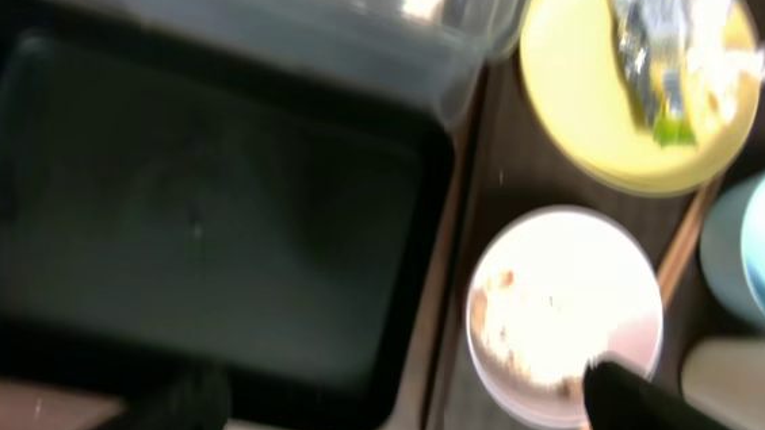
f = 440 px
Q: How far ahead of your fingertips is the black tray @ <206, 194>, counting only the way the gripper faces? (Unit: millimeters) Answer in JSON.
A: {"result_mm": 173}
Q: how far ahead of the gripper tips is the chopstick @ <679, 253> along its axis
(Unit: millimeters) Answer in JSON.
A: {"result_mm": 202}
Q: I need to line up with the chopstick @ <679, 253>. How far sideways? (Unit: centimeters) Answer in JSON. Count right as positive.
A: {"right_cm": 19.7}
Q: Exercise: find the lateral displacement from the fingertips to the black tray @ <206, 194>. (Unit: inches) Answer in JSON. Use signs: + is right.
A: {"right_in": -4.6}
